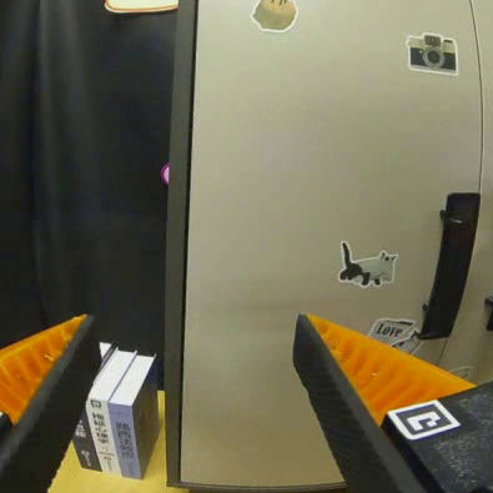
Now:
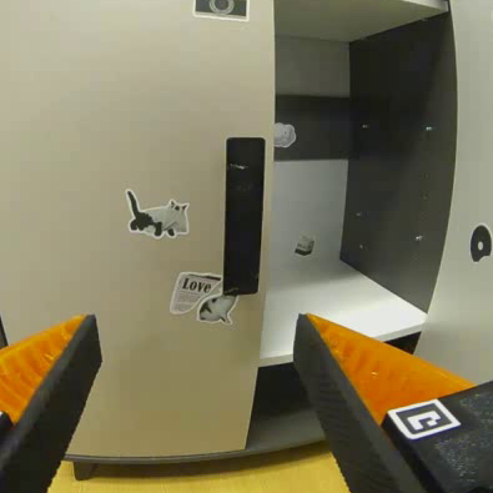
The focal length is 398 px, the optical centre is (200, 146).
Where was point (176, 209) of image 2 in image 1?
[386, 259]
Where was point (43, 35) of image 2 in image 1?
[262, 81]
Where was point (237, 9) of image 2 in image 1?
[448, 63]
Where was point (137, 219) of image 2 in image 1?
[348, 269]
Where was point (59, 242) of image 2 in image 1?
[265, 291]
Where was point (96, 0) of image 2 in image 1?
[313, 48]
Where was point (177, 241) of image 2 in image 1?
[381, 290]
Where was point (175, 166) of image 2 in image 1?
[389, 219]
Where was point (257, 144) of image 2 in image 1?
[474, 199]
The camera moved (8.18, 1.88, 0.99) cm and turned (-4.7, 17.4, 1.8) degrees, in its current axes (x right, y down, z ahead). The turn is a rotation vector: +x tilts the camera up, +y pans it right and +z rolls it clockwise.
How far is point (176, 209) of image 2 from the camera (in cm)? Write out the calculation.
In image 1: (386, 259)
Lens distortion: too large to triangulate
Depth by eye ≈ 33.3 cm
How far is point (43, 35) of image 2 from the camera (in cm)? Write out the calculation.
In image 1: (262, 81)
Lens distortion: too large to triangulate
Depth by eye ≈ 30.1 cm
